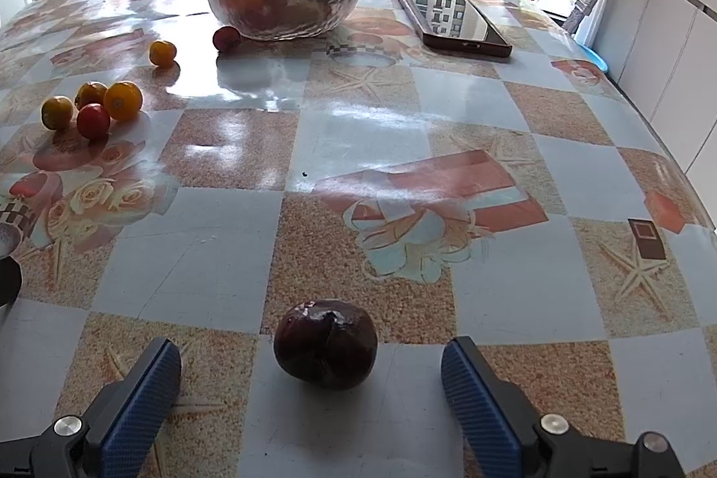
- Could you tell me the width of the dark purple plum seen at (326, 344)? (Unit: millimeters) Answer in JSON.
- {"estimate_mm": 28}
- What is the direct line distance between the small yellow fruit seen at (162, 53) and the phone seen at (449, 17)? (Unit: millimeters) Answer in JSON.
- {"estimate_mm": 232}
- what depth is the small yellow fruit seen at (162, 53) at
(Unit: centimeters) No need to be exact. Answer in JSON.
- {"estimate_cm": 24}
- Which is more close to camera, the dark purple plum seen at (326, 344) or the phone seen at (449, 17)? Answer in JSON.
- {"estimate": "dark purple plum"}
